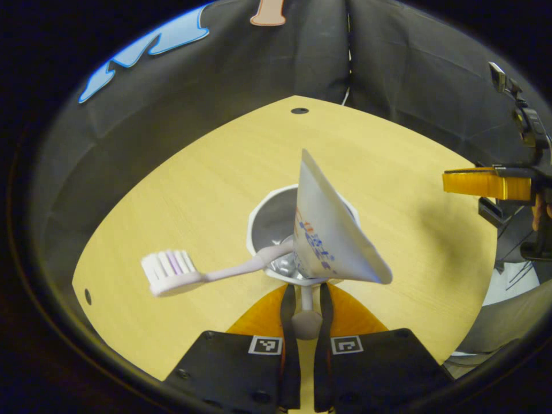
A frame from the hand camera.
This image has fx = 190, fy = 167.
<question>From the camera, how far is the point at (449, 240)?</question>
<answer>209 millimetres</answer>
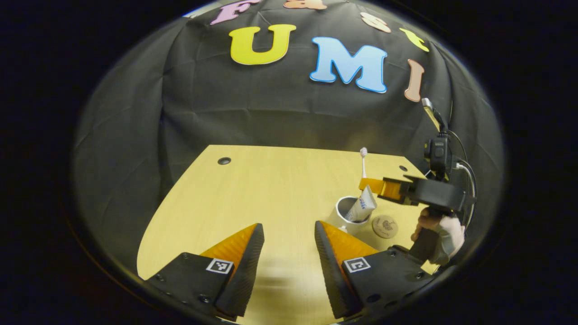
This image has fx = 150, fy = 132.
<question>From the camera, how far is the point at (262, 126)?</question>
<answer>681 millimetres</answer>
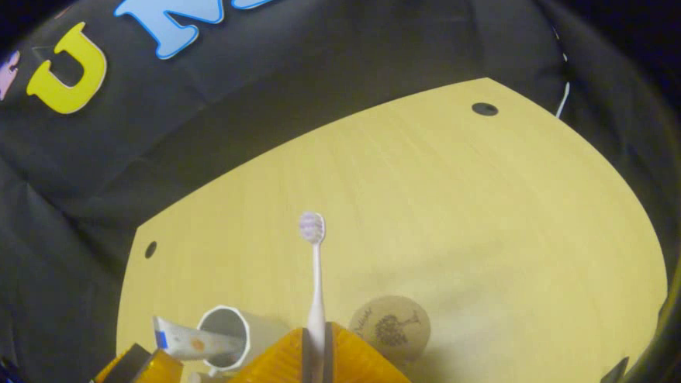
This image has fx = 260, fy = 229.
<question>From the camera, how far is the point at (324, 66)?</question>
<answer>446 millimetres</answer>
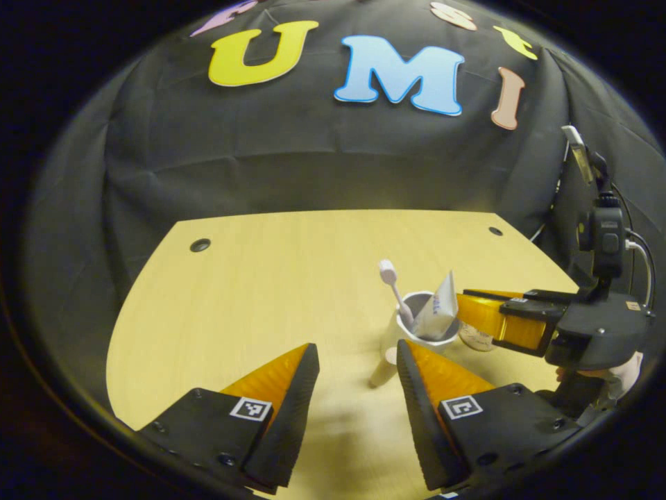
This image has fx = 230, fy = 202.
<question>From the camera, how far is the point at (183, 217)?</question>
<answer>635 millimetres</answer>
